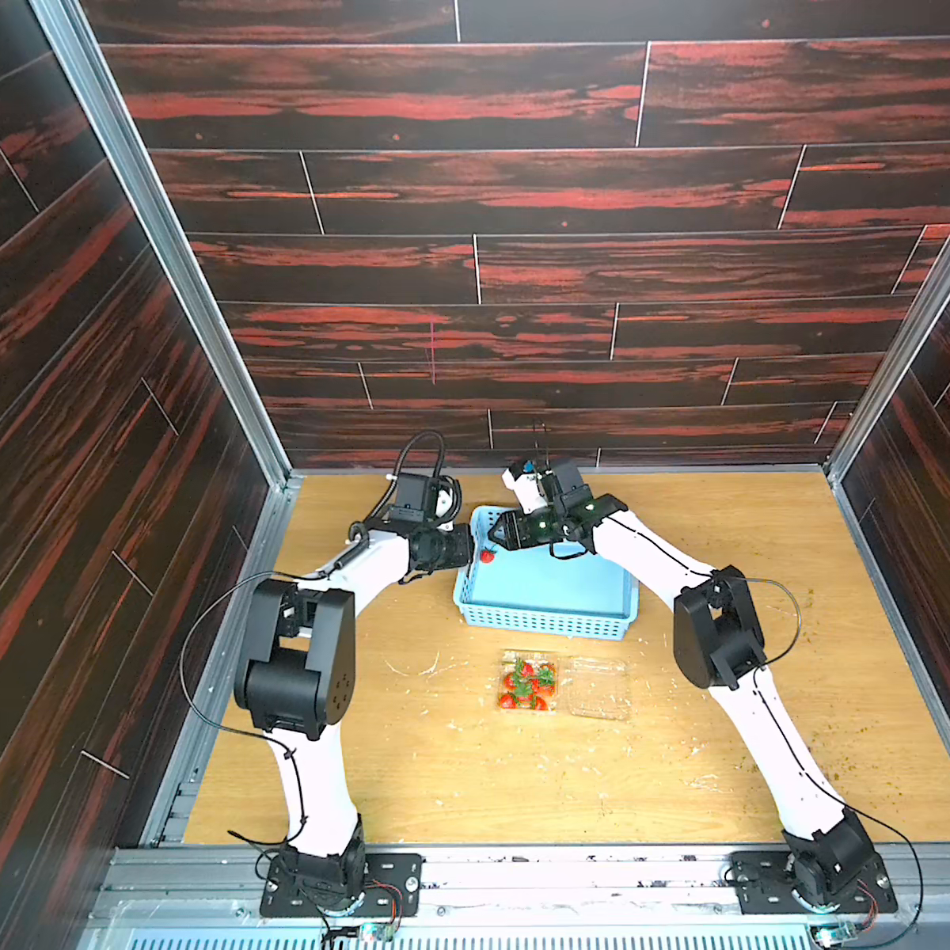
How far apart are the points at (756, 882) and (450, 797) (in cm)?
41.7
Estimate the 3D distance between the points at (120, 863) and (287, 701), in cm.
52.0
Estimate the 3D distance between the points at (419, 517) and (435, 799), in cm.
40.2
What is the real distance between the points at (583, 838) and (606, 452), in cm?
73.1
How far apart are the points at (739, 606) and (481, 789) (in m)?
0.450
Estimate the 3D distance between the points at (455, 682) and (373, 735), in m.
0.147
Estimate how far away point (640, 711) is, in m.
0.907
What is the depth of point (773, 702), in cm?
68.1
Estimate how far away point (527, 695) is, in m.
0.899
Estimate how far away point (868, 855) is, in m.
0.668
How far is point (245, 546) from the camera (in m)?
1.142
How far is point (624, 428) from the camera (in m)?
1.163
